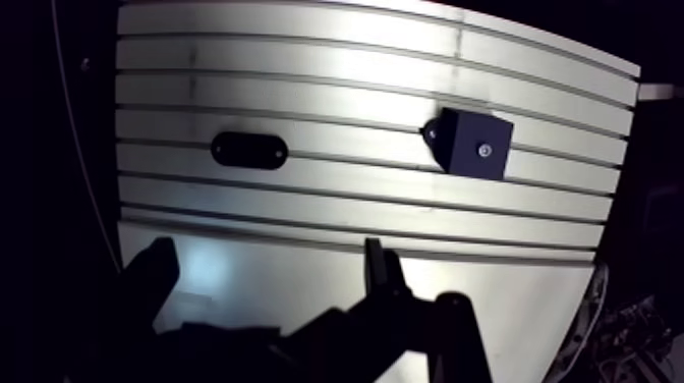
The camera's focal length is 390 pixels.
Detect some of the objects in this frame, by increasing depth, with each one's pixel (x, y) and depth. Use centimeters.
1. black box: [462, 143]; 43.9 cm
2. black oval plate: [254, 151]; 49.4 cm

